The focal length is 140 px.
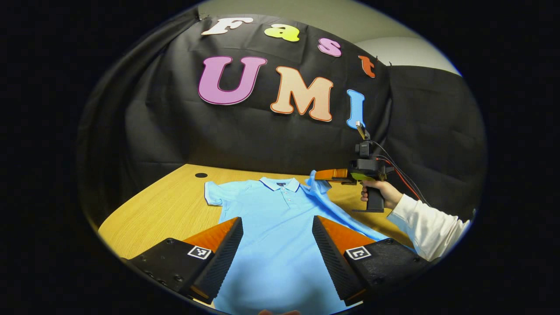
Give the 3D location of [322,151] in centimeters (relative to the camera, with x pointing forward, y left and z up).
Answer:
(70.6, -22.0, 5.7)

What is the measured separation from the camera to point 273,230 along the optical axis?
26.4 cm

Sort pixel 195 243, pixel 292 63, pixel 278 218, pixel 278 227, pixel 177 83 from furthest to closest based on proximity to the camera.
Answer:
pixel 292 63 > pixel 177 83 > pixel 278 218 > pixel 278 227 > pixel 195 243

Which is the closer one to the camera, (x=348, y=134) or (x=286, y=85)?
(x=286, y=85)

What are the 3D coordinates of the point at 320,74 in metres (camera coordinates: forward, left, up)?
(0.610, -0.223, 0.543)

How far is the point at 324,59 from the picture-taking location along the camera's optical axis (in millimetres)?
592

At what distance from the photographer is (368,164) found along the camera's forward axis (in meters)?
0.234

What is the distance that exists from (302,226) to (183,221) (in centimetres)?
27.2

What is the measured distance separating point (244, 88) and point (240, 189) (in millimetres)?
499

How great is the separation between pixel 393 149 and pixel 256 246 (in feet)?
3.132

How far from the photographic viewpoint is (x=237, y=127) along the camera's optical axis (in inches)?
23.79

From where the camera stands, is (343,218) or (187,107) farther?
(187,107)

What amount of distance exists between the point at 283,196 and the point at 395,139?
0.835 metres

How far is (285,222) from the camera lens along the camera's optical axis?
0.296m

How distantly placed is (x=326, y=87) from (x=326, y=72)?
11.9cm

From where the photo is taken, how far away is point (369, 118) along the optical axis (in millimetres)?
696

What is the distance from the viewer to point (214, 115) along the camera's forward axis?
1.852ft

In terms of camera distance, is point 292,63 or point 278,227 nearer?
point 278,227

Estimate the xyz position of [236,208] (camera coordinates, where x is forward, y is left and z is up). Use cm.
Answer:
(33.4, 11.3, -14.1)

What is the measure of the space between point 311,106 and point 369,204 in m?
0.574

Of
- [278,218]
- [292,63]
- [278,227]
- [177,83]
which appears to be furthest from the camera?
[292,63]

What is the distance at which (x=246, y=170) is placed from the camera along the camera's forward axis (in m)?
0.670

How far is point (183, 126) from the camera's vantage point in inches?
21.14
